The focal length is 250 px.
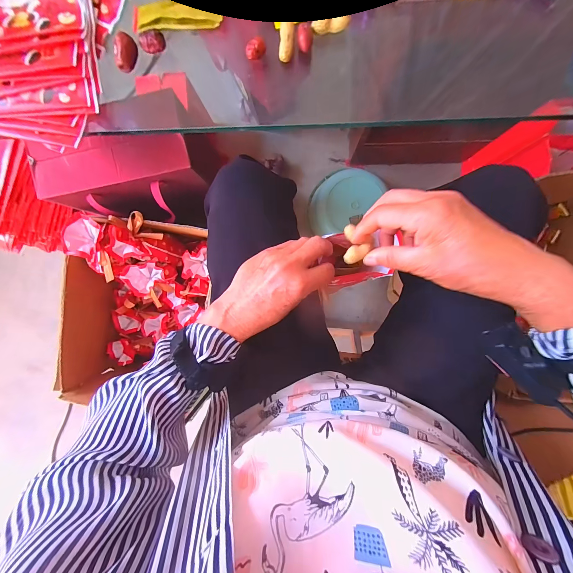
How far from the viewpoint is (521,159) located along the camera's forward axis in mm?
516

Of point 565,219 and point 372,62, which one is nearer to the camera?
point 565,219

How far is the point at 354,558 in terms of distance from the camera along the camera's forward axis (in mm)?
164

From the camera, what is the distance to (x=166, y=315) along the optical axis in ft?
2.087

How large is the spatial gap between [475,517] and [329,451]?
104 mm

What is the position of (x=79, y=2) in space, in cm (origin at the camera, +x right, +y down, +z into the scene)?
(-23.5, -32.2, 28.2)

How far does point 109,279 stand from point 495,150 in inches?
35.17

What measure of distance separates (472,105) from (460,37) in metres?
0.270

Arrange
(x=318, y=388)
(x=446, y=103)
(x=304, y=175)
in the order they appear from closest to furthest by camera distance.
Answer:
(x=318, y=388), (x=304, y=175), (x=446, y=103)

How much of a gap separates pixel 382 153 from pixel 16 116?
678mm

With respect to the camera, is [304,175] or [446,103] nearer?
[304,175]

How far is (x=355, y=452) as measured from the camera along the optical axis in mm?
194

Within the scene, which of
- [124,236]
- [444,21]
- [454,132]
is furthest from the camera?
[444,21]

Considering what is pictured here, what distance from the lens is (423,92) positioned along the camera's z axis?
1.140 metres

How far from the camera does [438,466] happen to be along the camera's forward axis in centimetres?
19.1

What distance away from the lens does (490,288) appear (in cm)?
18.4

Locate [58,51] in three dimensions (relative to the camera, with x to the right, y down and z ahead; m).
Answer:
(-0.256, -0.264, 0.279)

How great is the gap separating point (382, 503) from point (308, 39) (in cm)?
43.2

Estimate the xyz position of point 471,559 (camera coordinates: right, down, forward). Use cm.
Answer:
(10.2, 15.1, 13.7)

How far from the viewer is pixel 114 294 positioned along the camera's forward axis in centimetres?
63.0

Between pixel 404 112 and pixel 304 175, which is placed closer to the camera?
pixel 304 175

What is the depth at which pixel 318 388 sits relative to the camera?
320mm

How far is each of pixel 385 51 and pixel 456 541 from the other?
1.445 m
